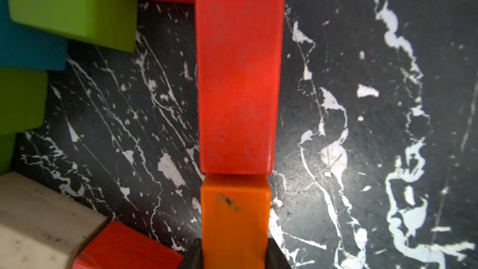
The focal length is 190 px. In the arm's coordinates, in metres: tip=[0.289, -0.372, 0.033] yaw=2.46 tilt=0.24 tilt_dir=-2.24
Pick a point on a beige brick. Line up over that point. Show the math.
Beige brick: pixel (25, 228)
Where the gripper would land: (235, 250)
Gap right in the image ~ -0.102 m
Gap up in the image ~ 0.014 m
Image right, in the arm's axes = (cos(yaw), sin(yaw)) = (cos(2.46), sin(2.46)) = (-0.777, 0.630)
Image up, in the arm's axes = (-sin(yaw), cos(yaw)) = (-0.630, -0.777)
Move = gap right * image right + gap up * image up = -0.102 * (-0.777, 0.630) + 0.014 * (-0.630, -0.777) = (0.070, -0.075) m
Target = tip + move = (0.289, -0.372) + (0.070, -0.075) = (0.359, -0.447) m
Length of the move = sqrt(0.070**2 + (-0.075)**2) = 0.103 m
Lined up before moving (within 0.02 m)? 0.103 >= 0.02, so no
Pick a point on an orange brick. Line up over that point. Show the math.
Orange brick: pixel (235, 225)
Where the gripper would land: (235, 250)
Gap right in the image ~ -0.001 m
Gap up in the image ~ 0.021 m
Image right, in the arm's axes = (cos(yaw), sin(yaw)) = (cos(2.46), sin(2.46)) = (-0.777, 0.630)
Image up, in the arm's axes = (-sin(yaw), cos(yaw)) = (-0.630, -0.777)
Move = gap right * image right + gap up * image up = -0.001 * (-0.777, 0.630) + 0.021 * (-0.630, -0.777) = (-0.012, -0.017) m
Target = tip + move = (0.289, -0.372) + (-0.012, -0.017) = (0.277, -0.389) m
Length of the move = sqrt((-0.012)**2 + (-0.017)**2) = 0.021 m
Lined up before moving (within 0.02 m)? 0.021 >= 0.02, so no
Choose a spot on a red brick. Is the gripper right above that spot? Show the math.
Red brick: pixel (238, 80)
Where the gripper would land: (235, 250)
Gap right in the image ~ 0.001 m
Gap up in the image ~ 0.077 m
Image right, in the arm's axes = (cos(yaw), sin(yaw)) = (cos(2.46), sin(2.46)) = (-0.777, 0.630)
Image up, in the arm's axes = (-sin(yaw), cos(yaw)) = (-0.630, -0.777)
Move = gap right * image right + gap up * image up = 0.001 * (-0.777, 0.630) + 0.077 * (-0.630, -0.777) = (-0.049, -0.059) m
Target = tip + move = (0.289, -0.372) + (-0.049, -0.059) = (0.240, -0.431) m
Length of the move = sqrt((-0.049)**2 + (-0.059)**2) = 0.077 m
Lined up (within 0.02 m)? 0.077 >= 0.02, so no
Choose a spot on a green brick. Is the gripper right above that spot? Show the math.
Green brick: pixel (71, 11)
Where the gripper would land: (235, 250)
Gap right in the image ~ -0.054 m
Gap up in the image ~ 0.097 m
Image right, in the arm's axes = (cos(yaw), sin(yaw)) = (cos(2.46), sin(2.46)) = (-0.777, 0.630)
Image up, in the arm's axes = (-sin(yaw), cos(yaw)) = (-0.630, -0.777)
Move = gap right * image right + gap up * image up = -0.054 * (-0.777, 0.630) + 0.097 * (-0.630, -0.777) = (-0.019, -0.109) m
Target = tip + move = (0.289, -0.372) + (-0.019, -0.109) = (0.270, -0.481) m
Length of the move = sqrt((-0.019)**2 + (-0.109)**2) = 0.111 m
Lined up (within 0.02 m)? 0.111 >= 0.02, so no
